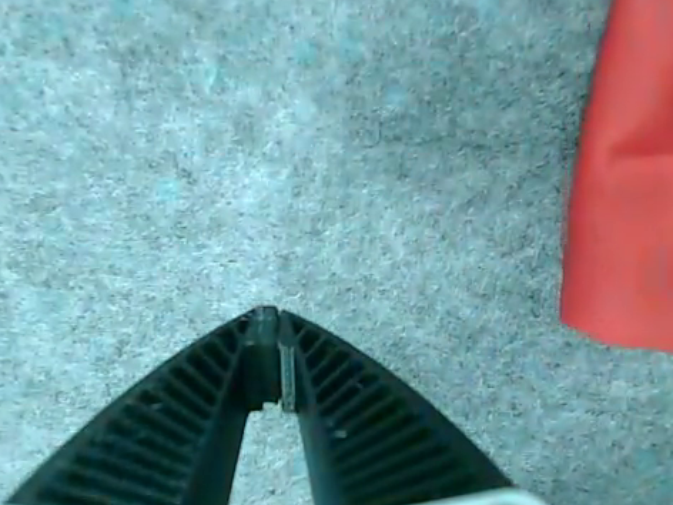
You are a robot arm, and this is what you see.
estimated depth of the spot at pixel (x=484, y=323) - 7 inches.
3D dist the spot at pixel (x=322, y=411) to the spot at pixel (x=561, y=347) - 4 inches.
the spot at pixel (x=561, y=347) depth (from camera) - 7 inches.
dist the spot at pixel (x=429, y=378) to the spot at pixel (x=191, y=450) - 4 inches.
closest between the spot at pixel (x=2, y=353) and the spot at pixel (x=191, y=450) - The spot at pixel (x=191, y=450).
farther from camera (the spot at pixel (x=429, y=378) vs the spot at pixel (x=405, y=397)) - The spot at pixel (x=429, y=378).
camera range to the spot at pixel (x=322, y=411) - 4 inches.
